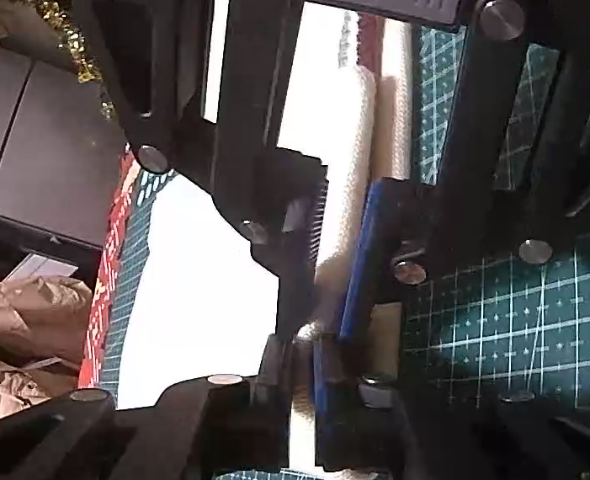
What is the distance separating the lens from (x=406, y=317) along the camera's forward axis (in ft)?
0.602

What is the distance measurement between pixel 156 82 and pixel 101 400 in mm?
56

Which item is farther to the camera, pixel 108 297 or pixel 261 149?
pixel 108 297

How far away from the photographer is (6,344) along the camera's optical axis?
1.100 metres

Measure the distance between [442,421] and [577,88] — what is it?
0.055 metres

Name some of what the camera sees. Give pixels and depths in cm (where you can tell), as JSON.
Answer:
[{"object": "green cutting mat", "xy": [560, 317], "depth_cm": 13.5}, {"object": "white folded cloth", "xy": [207, 291]}]

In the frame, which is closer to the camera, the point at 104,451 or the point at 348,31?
the point at 104,451

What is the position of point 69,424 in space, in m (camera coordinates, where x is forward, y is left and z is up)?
(0.087, 0.034, -0.028)

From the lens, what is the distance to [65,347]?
1211 millimetres

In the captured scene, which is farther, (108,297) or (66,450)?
(108,297)

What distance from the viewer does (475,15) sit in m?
0.082

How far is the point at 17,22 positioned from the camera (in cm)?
155.5

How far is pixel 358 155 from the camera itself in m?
0.192

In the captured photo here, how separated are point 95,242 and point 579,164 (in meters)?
1.707

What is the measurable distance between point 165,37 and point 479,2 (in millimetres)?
51

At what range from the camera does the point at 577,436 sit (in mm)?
86

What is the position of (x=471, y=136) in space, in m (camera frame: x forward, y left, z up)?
(0.099, -0.029, 0.017)

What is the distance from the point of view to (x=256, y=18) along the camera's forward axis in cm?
9.2
